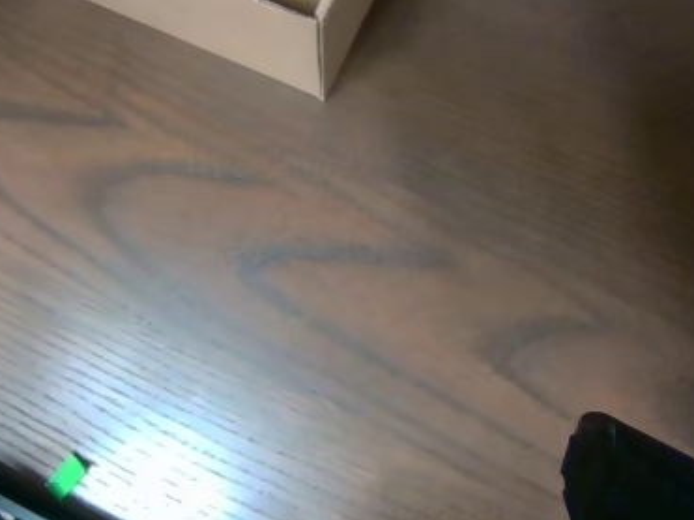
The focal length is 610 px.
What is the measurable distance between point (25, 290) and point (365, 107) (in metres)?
0.216

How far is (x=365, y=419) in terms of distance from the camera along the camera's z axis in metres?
0.323

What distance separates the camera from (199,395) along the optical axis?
321 mm

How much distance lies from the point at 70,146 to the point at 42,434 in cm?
16.2

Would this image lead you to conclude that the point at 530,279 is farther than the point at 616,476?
Yes

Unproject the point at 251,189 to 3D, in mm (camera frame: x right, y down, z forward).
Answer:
(-53, -38, 329)

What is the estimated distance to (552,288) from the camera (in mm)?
329

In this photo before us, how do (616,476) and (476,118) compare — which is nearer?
(616,476)

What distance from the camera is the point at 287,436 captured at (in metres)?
0.321

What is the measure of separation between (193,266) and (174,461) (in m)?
0.105

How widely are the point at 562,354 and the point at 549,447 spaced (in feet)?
0.156

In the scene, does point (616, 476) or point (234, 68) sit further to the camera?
point (234, 68)

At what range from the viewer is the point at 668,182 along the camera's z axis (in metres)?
0.334

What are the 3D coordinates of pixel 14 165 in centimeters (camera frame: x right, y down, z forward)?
(-19.2, -5.4, 32.6)

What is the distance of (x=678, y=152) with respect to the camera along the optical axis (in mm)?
336

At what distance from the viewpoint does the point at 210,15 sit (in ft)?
0.899

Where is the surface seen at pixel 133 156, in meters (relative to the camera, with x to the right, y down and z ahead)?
(-0.120, -0.058, 0.328)

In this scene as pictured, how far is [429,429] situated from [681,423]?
12.3cm

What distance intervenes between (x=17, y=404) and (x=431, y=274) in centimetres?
23.7

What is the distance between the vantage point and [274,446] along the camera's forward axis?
320 millimetres

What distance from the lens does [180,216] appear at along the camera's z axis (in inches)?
12.87
